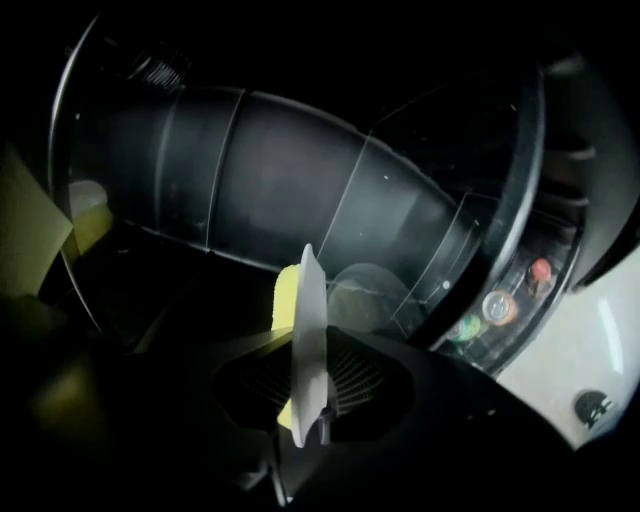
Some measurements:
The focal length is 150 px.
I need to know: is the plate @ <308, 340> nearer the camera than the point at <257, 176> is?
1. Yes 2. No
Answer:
1
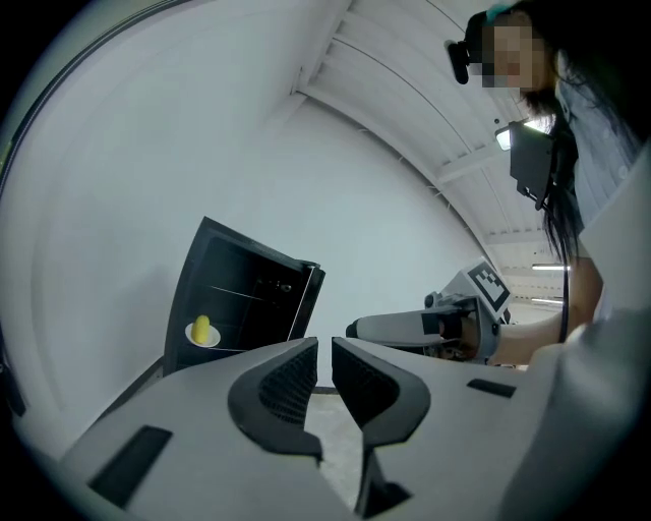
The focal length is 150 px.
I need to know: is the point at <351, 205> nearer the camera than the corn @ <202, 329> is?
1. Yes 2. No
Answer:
2
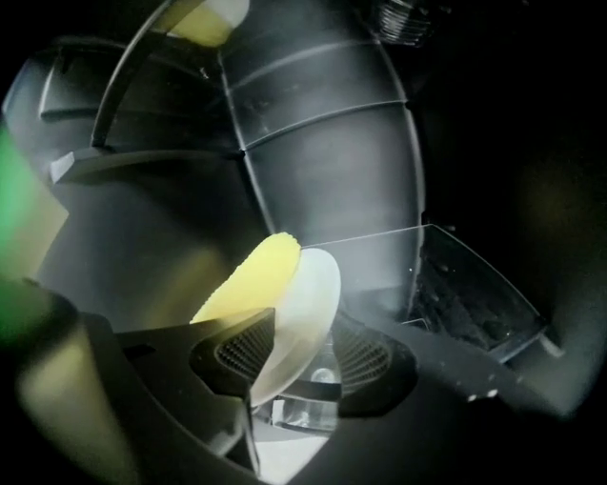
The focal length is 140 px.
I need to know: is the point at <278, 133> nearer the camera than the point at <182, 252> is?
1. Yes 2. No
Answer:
2
